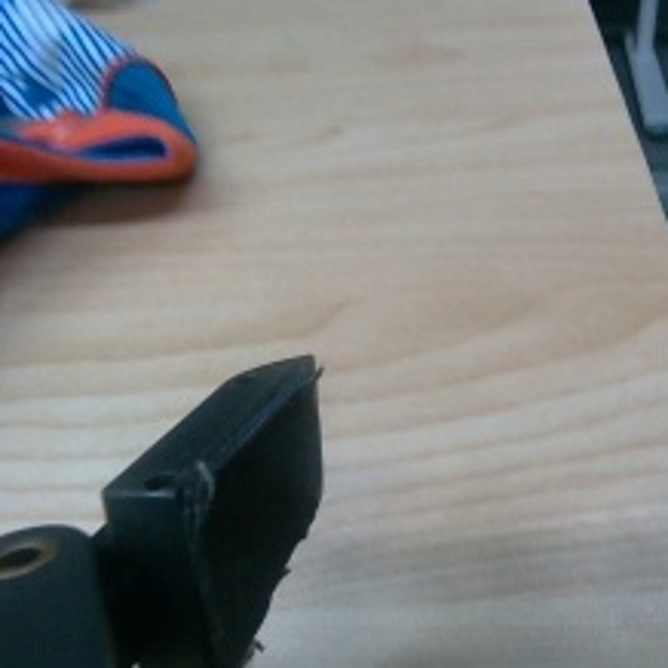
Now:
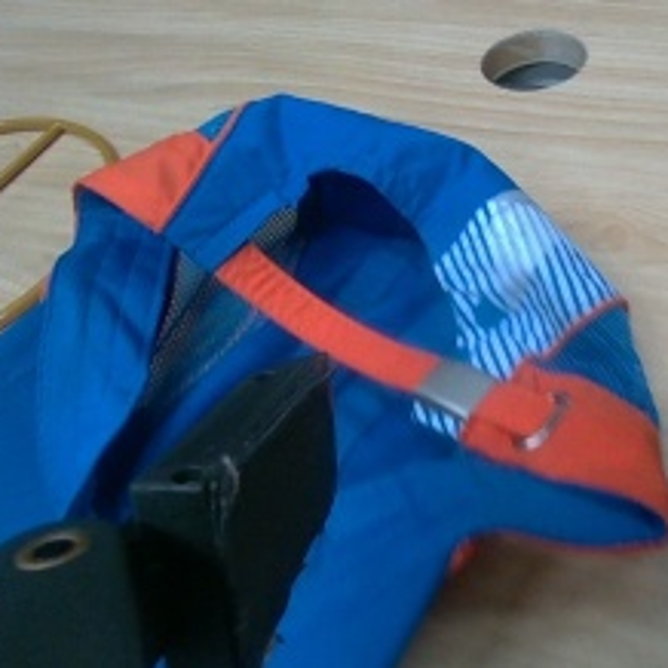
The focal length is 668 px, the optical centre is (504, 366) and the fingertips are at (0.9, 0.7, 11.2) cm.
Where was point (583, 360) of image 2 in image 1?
[122, 104]
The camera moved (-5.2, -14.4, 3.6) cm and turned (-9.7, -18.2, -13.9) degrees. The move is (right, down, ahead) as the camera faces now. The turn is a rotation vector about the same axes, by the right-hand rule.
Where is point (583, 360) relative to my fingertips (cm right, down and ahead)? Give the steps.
Same point in image 1: (122, 104)
Lens distortion: small
Corrected for the turn = (122, 104) rotated by (9.7, 18.2, 13.9) degrees = (427, -60)
Parallax in y = -60 - 360 = -420 px
Pixels from centre = -60 - 366 = -426 px
Depth = (focal length * move down - pixels from centre * move ahead) / parallax = (668 * (-14.4) - (-426) * 3.6) / (-420) = (-9619.2 - (-1533.6)) / (-420) = -8085.6 / (-420) = 19.3 cm
Right of the camera = (x - centre x) * depth / focal length = (583 - 504) * 19.3 / 668 = 2.3 cm
Down from the camera = (y - centre y) * depth / focal length = (360 - 366) * 19.3 / 668 = -0.2 cm
Offset = (right, down, depth) - fingertips = (2.3, -0.2, 19.3) - (0.9, 0.7, 11.2) = (1.4, -0.9, 8.1) cm
Between the fingers? no
